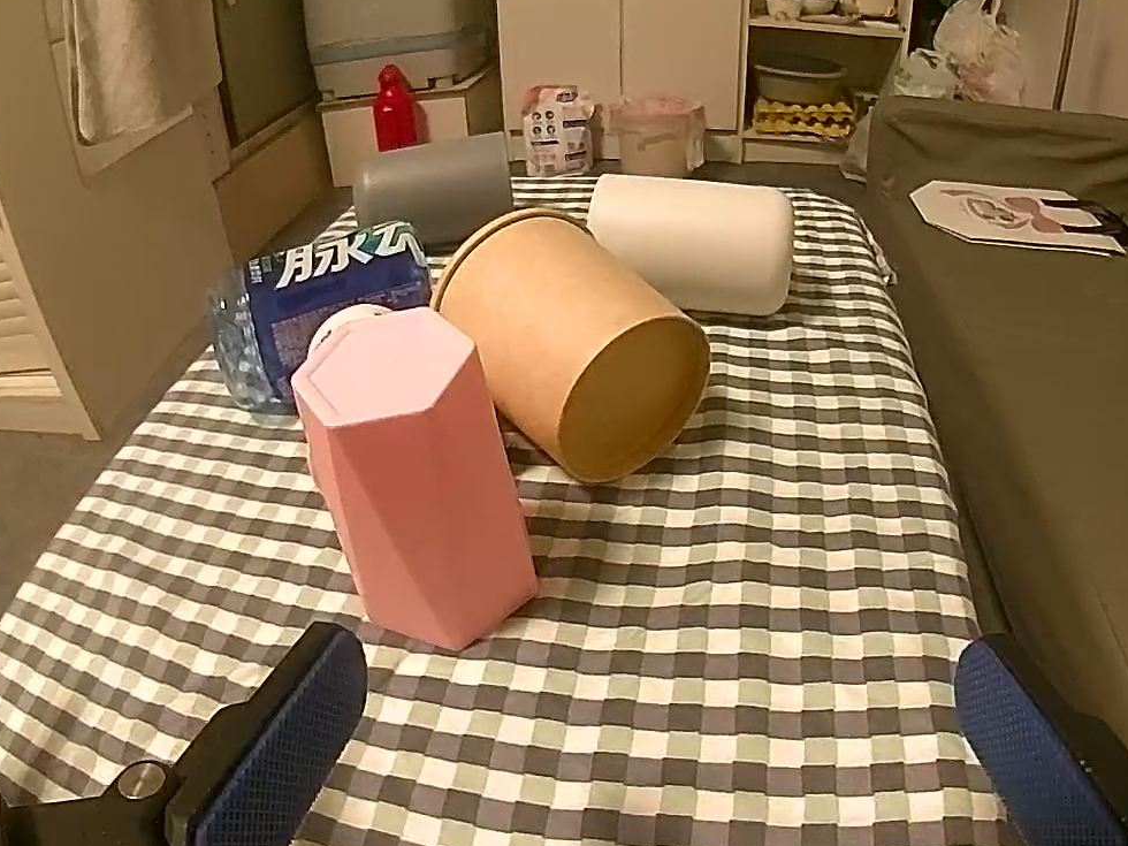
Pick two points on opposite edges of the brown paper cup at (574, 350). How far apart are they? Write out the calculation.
True size ≈ 11.7 cm
Opposite edges: (457, 252), (676, 437)
Size in pixels = sqrt((676 - 457)^2 + (437 - 252)^2) = 287 px
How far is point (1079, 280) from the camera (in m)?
0.858
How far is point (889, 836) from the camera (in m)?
0.167
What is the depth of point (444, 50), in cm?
173.4
